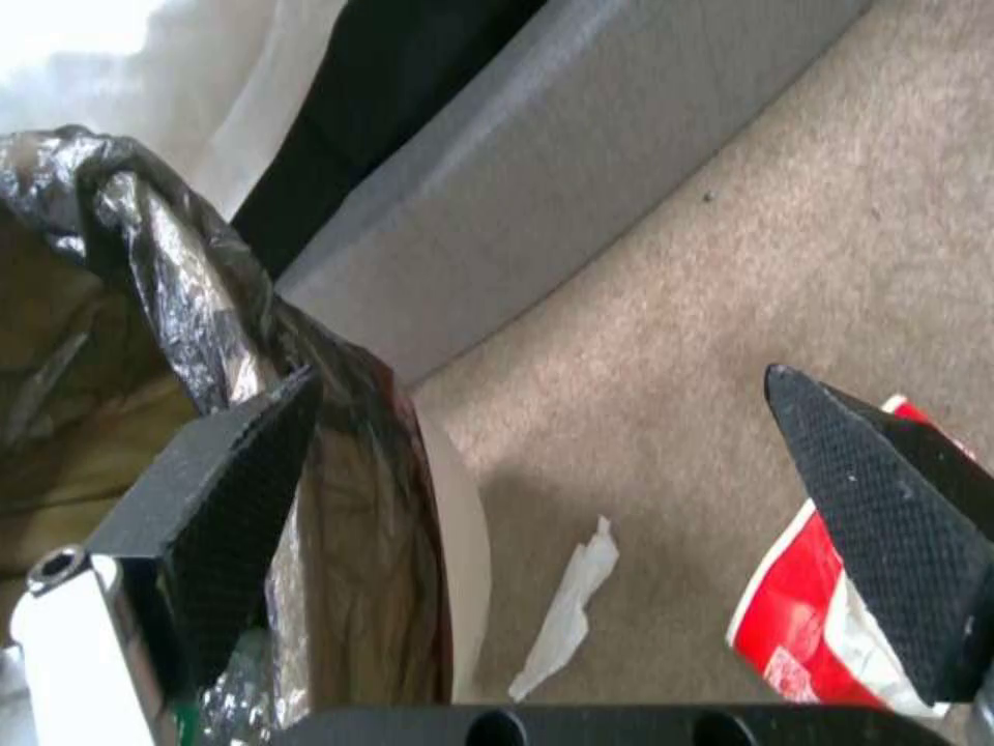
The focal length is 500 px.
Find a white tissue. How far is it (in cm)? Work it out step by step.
Position in the image: (569, 601)
Endpoints: (550, 604), (588, 622)
Apparent size = √((588 - 550)² + (622 - 604)²) = 42 px
Actual size ≈ 3.6 cm
Distance from the camera = focal length × actual size / apparent size = 500 × 3.6 / 42 = 42.9 cm
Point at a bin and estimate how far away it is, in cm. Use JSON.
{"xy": [187, 268], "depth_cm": 13.2}
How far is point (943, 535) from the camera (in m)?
0.07
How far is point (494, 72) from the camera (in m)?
0.37
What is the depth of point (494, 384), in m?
0.56
